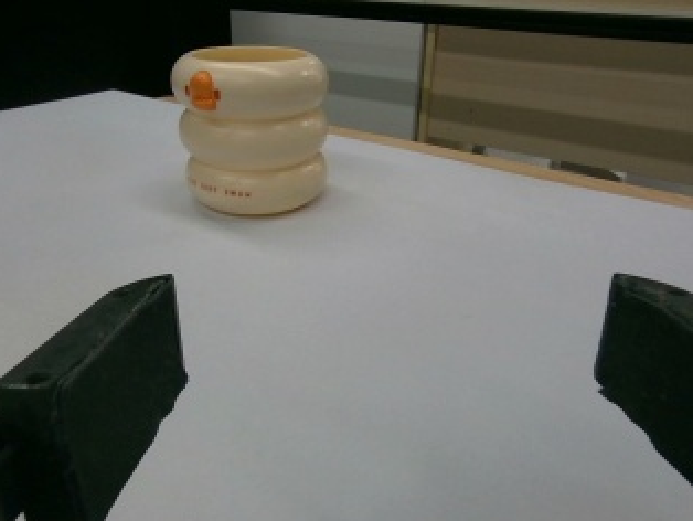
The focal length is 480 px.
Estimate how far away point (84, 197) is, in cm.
35.2
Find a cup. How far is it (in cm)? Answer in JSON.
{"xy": [252, 131], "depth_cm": 29.6}
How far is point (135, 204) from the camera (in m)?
0.344
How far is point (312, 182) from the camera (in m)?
0.336
